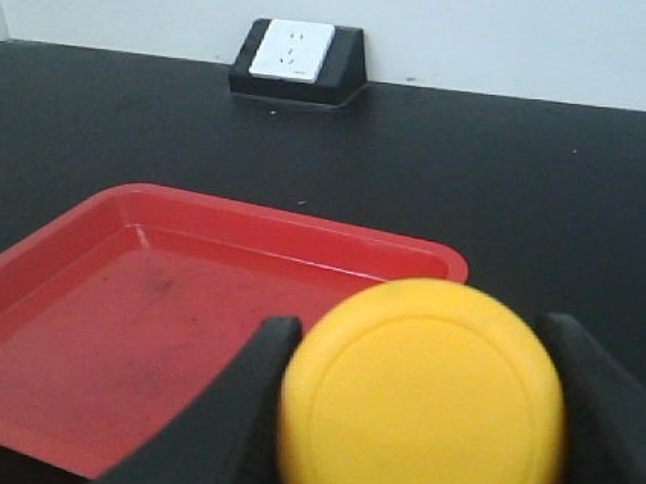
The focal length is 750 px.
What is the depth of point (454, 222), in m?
0.657
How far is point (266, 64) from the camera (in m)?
0.909
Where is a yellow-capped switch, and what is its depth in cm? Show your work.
Pixel: (419, 432)
Edges: (278, 426), (564, 426)
Size in pixels = 564 - 278 = 286 px
Actual size: about 3.8 cm
Depth = focal length * actual size / size in pixels = 750 * 3.8 / 286 = 10.0 cm
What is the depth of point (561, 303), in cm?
55.9
